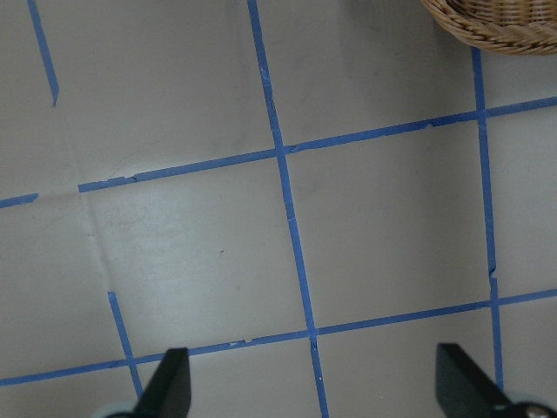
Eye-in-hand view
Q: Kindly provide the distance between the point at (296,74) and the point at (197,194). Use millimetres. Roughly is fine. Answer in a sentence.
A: Measured point to point, the point at (296,74) and the point at (197,194) are 183 mm apart.
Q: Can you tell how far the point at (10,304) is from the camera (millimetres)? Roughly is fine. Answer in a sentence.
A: Seen from the camera, the point at (10,304) lies at a depth of 527 mm.
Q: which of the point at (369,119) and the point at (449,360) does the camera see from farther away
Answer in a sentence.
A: Between the point at (369,119) and the point at (449,360), the one lying at greater depth is the point at (369,119).
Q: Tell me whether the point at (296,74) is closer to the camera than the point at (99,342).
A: yes
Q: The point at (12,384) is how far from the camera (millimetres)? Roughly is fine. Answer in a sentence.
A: From where the picture was taken, the point at (12,384) is about 553 mm away.
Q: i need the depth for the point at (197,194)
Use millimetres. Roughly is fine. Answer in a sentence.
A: From the viewpoint of this photo, the point at (197,194) is 492 mm away.
